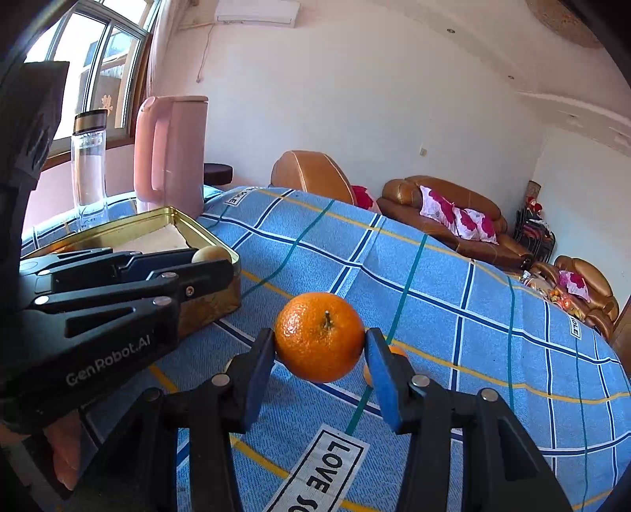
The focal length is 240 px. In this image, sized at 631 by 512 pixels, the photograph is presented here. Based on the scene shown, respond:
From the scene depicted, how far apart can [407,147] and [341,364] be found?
9.312 ft

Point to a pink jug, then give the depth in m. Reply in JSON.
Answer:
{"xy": [172, 156], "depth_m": 0.296}

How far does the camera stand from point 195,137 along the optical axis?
31.8 cm

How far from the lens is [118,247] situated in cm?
24.6

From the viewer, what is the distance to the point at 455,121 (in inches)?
86.44

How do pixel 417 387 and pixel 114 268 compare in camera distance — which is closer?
pixel 417 387

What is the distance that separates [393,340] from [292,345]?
0.151 meters

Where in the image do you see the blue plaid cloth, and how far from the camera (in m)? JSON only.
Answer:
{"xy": [454, 327], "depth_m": 0.241}

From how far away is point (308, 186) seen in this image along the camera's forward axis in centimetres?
117.5

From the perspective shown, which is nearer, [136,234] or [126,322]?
[126,322]

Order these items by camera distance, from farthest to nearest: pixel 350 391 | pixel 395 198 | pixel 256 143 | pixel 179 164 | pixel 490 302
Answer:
pixel 395 198 → pixel 256 143 → pixel 179 164 → pixel 490 302 → pixel 350 391

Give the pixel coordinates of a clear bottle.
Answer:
(89, 169)

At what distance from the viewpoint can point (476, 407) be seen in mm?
58

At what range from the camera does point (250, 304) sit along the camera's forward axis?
0.781 feet

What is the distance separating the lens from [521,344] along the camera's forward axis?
0.704 feet

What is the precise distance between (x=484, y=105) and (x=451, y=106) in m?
0.660

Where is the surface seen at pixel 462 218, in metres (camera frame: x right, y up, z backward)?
(1.481, 0.543, -2.141)

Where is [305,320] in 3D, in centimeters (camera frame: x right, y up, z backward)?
(-0.6, -2.3, -10.9)

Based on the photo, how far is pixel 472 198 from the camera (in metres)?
2.501

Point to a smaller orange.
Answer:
[395,350]

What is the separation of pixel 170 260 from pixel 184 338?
0.287 ft
